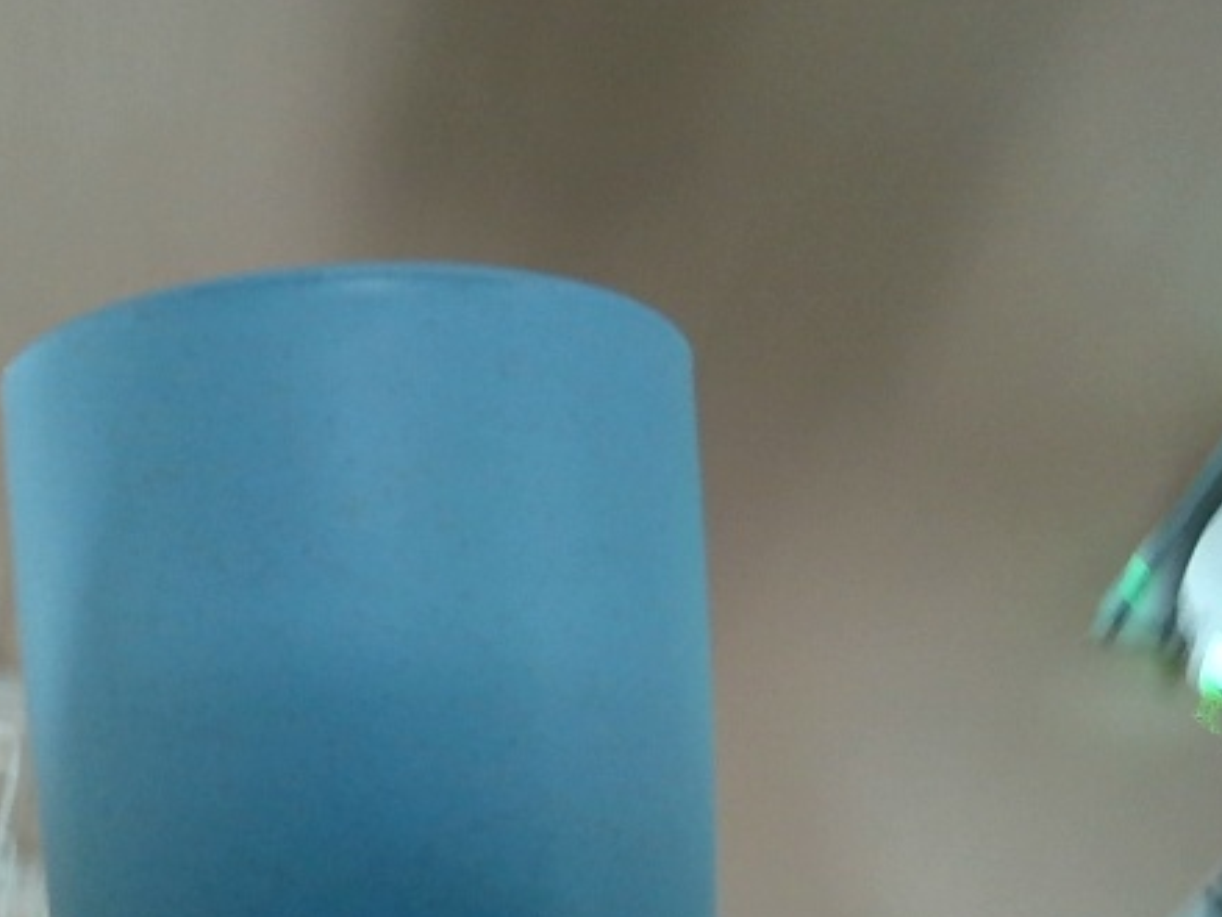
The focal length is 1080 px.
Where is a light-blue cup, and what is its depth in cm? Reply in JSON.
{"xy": [362, 554], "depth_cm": 8.9}
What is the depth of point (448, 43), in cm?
37.2
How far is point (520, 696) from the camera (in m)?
0.094
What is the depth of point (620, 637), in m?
0.100
